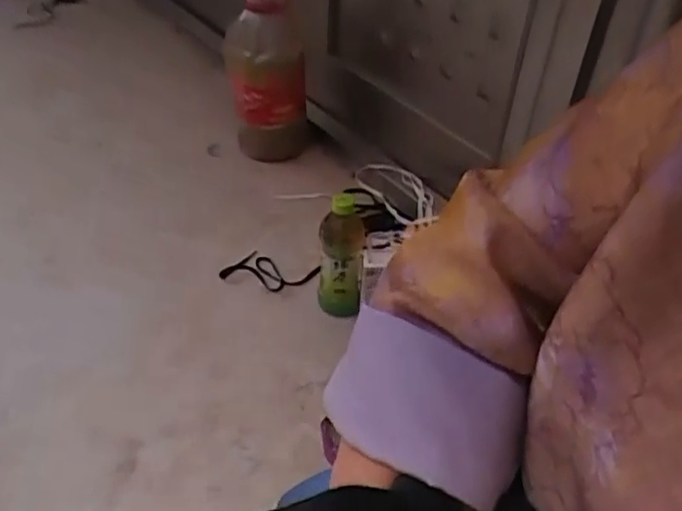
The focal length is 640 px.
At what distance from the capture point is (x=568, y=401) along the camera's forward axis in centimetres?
25.5

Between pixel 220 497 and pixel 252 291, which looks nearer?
pixel 220 497

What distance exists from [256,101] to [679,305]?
1.28m

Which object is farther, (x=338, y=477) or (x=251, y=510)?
(x=251, y=510)

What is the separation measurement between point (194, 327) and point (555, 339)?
2.834 feet

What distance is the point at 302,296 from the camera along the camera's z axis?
1.15 meters

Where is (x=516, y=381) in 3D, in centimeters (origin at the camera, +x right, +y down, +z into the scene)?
(7.5, 5.4, 27.5)

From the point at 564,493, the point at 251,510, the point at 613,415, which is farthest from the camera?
the point at 251,510

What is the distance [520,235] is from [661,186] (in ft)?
0.22

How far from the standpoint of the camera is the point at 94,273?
3.937 feet

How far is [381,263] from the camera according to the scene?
1004 mm

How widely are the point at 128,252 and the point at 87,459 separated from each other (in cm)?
44.1

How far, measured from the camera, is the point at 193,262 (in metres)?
1.16

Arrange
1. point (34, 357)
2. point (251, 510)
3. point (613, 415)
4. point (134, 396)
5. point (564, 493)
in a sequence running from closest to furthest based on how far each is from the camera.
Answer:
point (613, 415) → point (564, 493) → point (251, 510) → point (134, 396) → point (34, 357)

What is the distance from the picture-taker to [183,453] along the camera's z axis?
0.88 m

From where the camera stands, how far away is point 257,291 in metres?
1.14

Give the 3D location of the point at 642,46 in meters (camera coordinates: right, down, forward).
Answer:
(0.286, -0.198, 0.611)

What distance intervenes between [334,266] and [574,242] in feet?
2.46

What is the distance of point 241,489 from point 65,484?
0.730ft

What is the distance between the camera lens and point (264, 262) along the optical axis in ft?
3.87

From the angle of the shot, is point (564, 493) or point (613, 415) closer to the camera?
point (613, 415)

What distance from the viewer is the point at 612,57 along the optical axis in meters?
0.63

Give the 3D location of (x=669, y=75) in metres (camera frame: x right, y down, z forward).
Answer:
(0.122, -0.067, 0.239)
